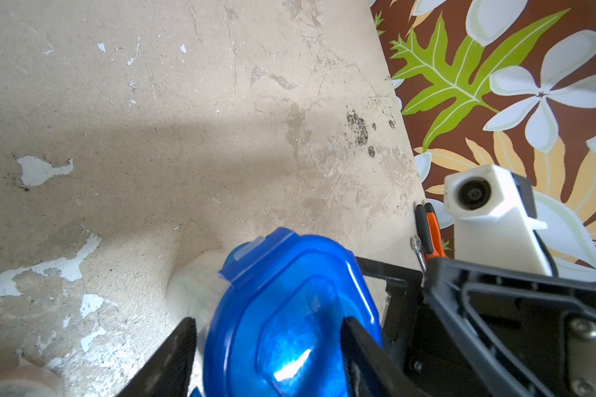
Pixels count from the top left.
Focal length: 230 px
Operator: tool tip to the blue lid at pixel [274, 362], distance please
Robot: 0.4 in
